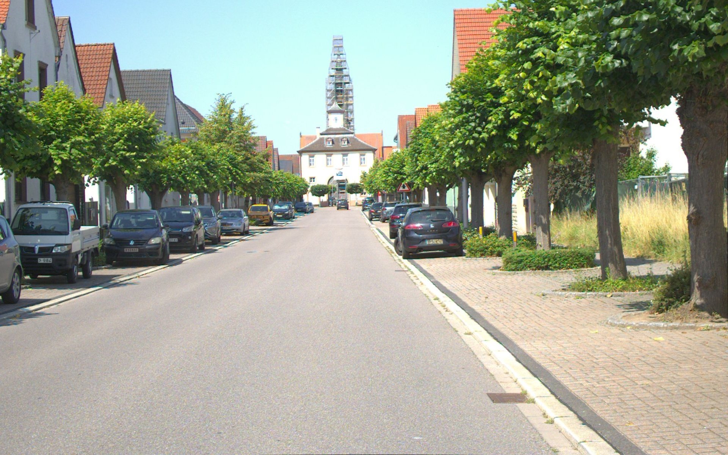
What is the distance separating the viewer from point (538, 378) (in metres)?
11.3

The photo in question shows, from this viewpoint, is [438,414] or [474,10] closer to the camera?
[438,414]

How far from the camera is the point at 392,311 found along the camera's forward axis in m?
18.5

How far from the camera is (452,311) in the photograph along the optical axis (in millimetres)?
18623

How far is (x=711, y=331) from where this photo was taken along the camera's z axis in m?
13.6

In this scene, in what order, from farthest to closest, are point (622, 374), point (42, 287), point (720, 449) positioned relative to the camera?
point (42, 287)
point (622, 374)
point (720, 449)

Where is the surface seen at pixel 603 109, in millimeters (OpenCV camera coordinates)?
(3022, -1413, 16210)

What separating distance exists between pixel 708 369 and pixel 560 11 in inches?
331

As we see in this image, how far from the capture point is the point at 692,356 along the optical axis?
11.9m

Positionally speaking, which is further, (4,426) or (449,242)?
(449,242)

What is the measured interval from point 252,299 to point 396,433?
12.1m

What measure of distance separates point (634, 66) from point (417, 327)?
164 inches

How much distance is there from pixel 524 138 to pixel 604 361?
1467 cm

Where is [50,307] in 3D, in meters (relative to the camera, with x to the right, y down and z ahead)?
(-5.09, 1.38, 21.31)

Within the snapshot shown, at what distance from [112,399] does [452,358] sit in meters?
4.02

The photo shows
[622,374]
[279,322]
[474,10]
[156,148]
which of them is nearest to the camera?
[622,374]

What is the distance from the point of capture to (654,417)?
9.05m

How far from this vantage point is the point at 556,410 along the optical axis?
9.62 m

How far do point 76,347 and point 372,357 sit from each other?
3669mm

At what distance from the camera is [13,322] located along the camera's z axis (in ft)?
62.1

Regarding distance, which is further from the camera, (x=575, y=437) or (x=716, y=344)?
(x=716, y=344)

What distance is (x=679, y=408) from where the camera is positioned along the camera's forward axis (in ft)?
30.7

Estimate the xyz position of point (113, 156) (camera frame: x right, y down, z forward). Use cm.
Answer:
(-808, -215, 4223)
